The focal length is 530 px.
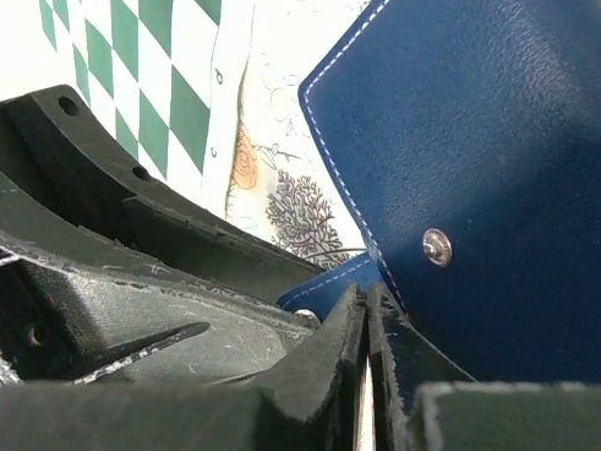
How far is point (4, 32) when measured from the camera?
582mm

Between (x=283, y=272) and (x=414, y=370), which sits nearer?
(x=414, y=370)

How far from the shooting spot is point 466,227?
104 mm

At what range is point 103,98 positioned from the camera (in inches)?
13.70

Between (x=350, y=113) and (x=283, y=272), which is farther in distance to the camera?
(x=283, y=272)

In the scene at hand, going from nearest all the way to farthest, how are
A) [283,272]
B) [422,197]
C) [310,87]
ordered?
[422,197], [310,87], [283,272]

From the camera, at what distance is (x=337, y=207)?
17.2cm

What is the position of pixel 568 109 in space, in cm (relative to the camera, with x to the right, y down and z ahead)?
(4.4, -1.9, 8.1)

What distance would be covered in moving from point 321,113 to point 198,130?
0.12m

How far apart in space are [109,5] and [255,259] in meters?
0.19

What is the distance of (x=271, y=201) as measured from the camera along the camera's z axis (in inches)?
8.19

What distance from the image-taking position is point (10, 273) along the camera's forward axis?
156 millimetres

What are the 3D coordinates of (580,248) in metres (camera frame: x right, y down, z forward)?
(0.048, 0.004, 0.086)

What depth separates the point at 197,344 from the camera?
0.492ft

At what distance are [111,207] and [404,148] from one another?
108 millimetres

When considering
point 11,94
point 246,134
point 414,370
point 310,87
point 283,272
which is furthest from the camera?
point 11,94

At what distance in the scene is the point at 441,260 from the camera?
11.2 centimetres

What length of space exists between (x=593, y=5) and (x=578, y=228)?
0.04 metres

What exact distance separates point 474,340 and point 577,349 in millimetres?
23

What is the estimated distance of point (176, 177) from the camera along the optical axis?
0.920 ft

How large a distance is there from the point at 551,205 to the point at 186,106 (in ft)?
0.62

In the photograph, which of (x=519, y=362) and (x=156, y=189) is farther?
(x=156, y=189)

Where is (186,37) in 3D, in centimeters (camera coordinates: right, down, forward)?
(-4.6, -7.7, 22.6)
